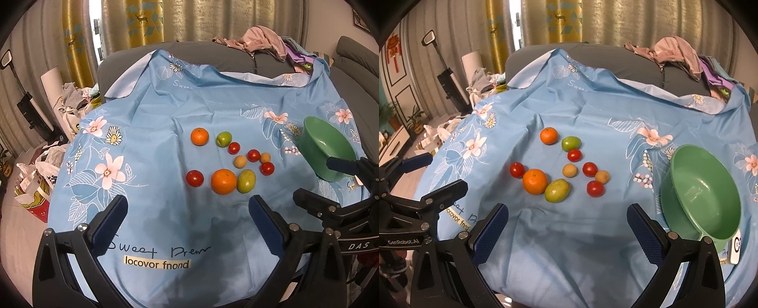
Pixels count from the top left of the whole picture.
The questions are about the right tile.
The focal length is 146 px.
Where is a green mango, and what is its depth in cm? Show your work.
Location: (557, 191)
Edge pixels: (547, 201), (566, 182)
Size in the image = √((566 − 547)² + (201 − 182)²) = 27 px
Real size ≈ 4.5 cm
Distance = focal length × real size / size in the image = 146 × 4.5 / 27 = 24.3 cm
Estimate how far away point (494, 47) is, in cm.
77.9
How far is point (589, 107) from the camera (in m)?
0.430
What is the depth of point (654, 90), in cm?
46.8
